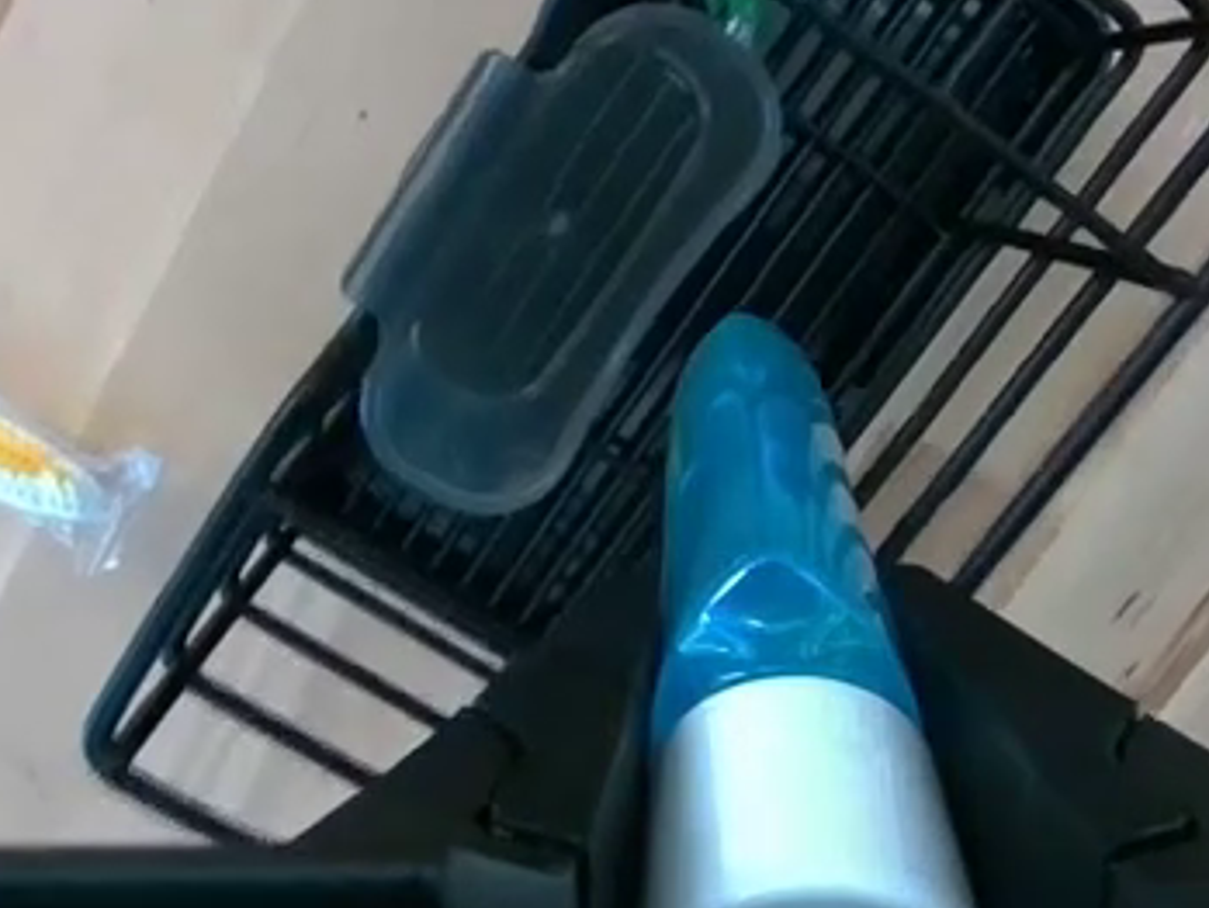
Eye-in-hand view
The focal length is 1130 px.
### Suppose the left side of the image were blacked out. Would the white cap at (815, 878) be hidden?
no

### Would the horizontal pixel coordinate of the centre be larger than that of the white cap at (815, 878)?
no

